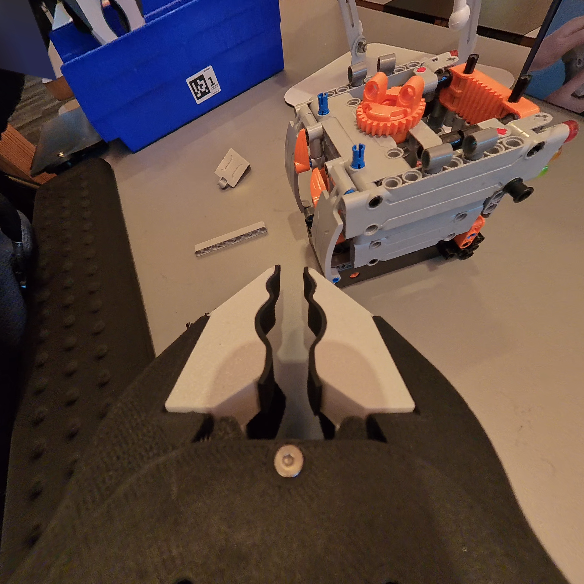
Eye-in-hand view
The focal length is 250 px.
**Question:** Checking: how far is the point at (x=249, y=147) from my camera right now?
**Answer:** Somewhere near 30.2cm.

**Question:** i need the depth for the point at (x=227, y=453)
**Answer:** It's roughly 5.1cm from the lens.

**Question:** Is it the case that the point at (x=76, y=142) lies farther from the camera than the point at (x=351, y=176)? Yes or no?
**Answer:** yes

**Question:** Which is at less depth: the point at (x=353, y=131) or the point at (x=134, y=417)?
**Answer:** The point at (x=134, y=417) is closer.

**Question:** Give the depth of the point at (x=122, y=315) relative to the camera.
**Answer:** That's 19.8cm.

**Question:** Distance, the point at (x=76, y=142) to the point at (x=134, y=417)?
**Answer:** Roughly 48.1cm.

